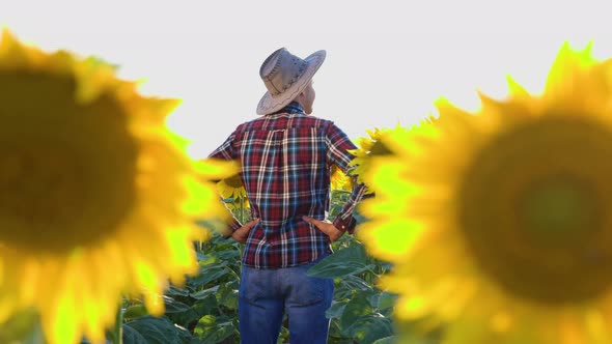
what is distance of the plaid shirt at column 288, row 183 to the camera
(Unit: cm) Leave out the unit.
355.6

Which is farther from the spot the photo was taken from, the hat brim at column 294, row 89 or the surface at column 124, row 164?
hat brim at column 294, row 89

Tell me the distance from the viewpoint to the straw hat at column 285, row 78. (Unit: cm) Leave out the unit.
379.5

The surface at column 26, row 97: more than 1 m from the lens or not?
Yes.

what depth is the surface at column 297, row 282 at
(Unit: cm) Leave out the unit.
353.1

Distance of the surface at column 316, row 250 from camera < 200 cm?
No.

